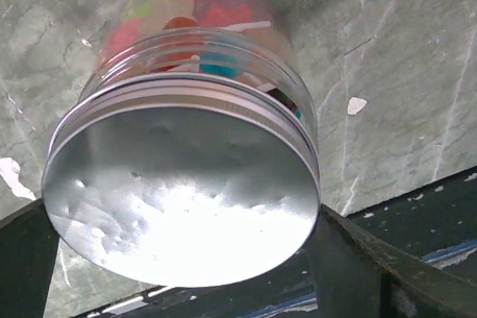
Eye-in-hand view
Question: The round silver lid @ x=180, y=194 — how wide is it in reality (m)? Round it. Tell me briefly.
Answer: The round silver lid @ x=180, y=194 has a width of 0.08 m.

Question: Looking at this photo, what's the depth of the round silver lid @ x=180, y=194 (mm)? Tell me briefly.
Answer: The distance from the camera to the round silver lid @ x=180, y=194 is 128 mm.

